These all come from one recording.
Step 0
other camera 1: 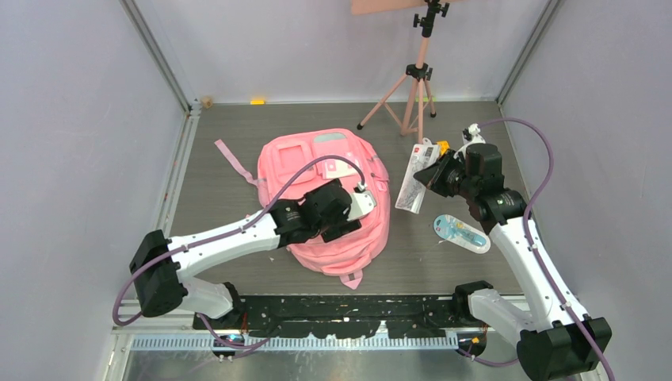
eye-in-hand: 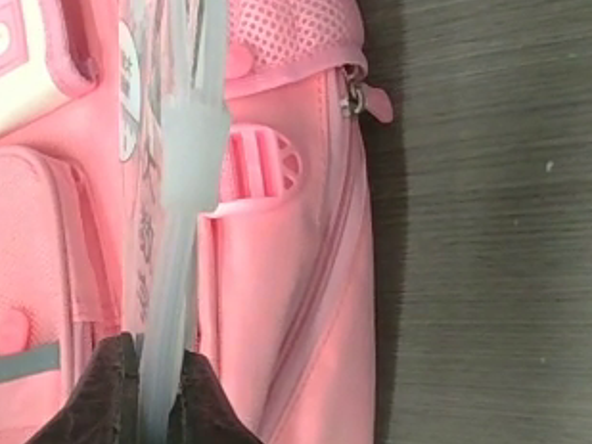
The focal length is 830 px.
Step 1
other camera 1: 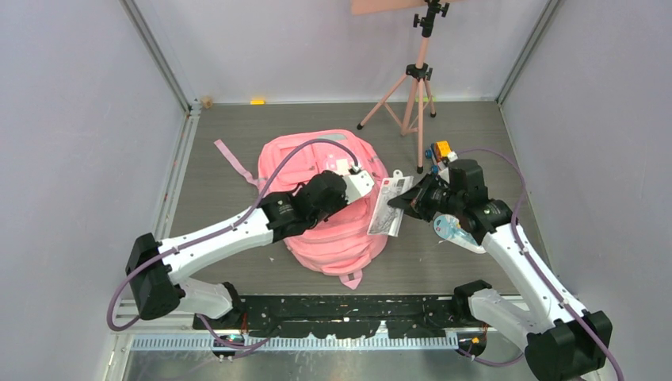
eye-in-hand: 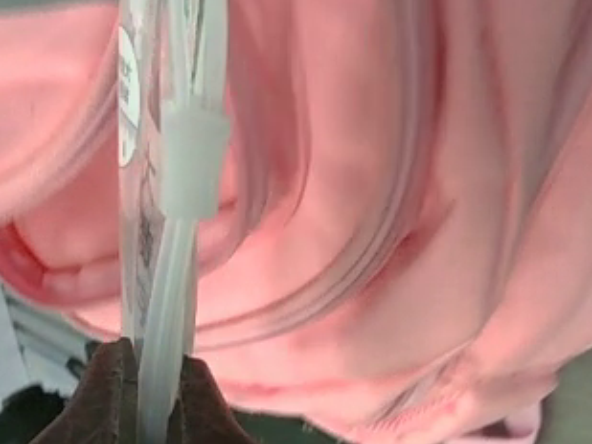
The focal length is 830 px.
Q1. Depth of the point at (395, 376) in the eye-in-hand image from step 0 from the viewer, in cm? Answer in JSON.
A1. {"answer_cm": 35.5}

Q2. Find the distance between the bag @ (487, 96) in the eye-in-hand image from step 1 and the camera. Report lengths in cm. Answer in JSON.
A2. {"answer_cm": 20.9}

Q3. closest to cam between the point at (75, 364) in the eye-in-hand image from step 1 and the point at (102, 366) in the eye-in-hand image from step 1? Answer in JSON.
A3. {"answer": "point at (102, 366) in the eye-in-hand image from step 1"}

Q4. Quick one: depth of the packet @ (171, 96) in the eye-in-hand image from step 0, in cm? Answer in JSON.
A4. {"answer_cm": 10.7}

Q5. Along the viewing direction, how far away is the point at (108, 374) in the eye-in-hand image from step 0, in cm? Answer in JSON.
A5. {"answer_cm": 12.1}

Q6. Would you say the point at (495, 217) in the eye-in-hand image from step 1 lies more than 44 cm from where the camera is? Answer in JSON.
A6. {"answer": false}

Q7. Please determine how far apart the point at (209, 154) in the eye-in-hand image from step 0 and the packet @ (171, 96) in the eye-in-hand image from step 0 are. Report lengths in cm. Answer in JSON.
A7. {"answer_cm": 1.0}

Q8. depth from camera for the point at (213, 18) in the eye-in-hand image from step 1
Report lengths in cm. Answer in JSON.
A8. {"answer_cm": 10.4}

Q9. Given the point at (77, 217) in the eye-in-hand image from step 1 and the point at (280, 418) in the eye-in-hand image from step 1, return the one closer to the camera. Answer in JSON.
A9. {"answer": "point at (77, 217) in the eye-in-hand image from step 1"}

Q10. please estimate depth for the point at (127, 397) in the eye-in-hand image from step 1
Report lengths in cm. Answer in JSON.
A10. {"answer_cm": 11.1}

